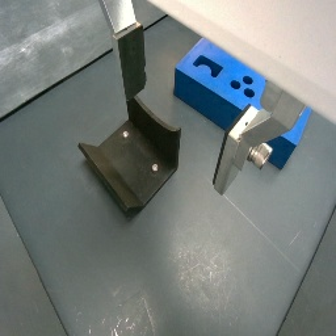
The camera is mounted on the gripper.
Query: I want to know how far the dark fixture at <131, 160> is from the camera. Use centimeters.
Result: About 34 centimeters.
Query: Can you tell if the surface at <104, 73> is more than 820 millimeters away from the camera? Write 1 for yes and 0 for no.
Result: 0
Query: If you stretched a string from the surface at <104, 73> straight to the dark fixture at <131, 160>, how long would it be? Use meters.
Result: Roughly 0.20 meters in a straight line.
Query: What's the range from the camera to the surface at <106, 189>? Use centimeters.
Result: About 33 centimeters.
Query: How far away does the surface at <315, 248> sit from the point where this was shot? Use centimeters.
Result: Approximately 29 centimeters.
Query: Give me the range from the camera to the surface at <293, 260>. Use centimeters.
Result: Around 28 centimeters.
